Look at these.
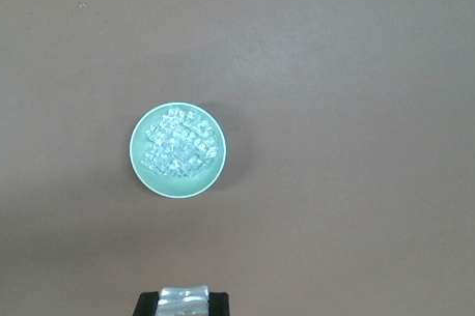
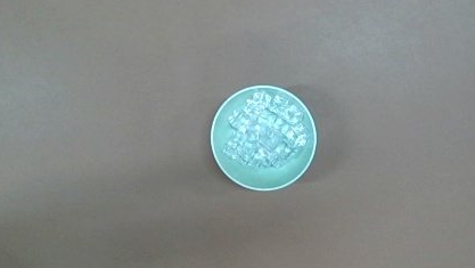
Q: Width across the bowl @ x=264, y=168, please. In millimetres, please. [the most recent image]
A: approximately 136 millimeters
